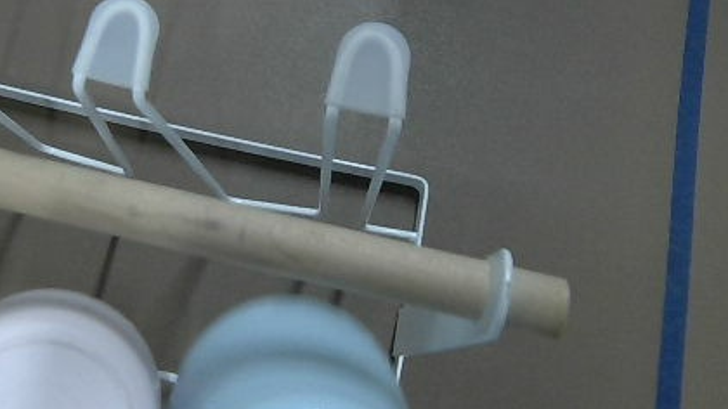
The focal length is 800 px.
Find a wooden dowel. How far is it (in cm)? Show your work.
Location: (151, 214)
Endpoints: (88, 227), (101, 173)
Span in the image = √((101 − 88)² + (227 − 173)²) = 56 px
Actual span ≈ 1.3 cm
Depth = focal length × actual span / span in the image = 800 × 1.3 / 56 = 18.6 cm
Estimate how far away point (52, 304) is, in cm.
19.6
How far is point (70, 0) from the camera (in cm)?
39.4
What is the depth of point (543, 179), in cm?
36.2
